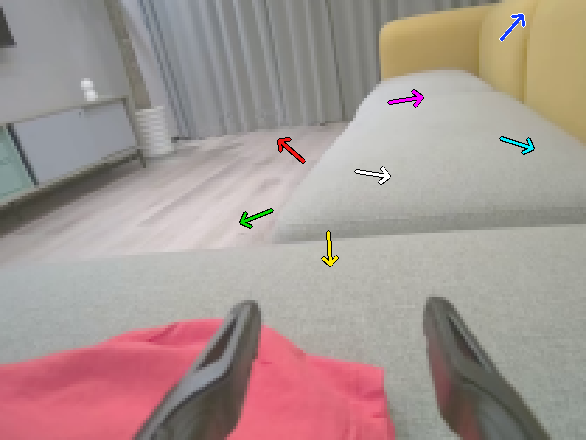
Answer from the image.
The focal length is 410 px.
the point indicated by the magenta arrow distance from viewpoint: 1458 millimeters
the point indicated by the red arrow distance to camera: 3411 millimeters
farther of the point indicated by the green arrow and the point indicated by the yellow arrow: the point indicated by the green arrow
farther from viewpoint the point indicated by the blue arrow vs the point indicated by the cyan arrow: the point indicated by the blue arrow
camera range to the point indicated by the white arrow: 682 millimeters
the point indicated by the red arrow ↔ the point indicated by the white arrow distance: 2794 millimeters
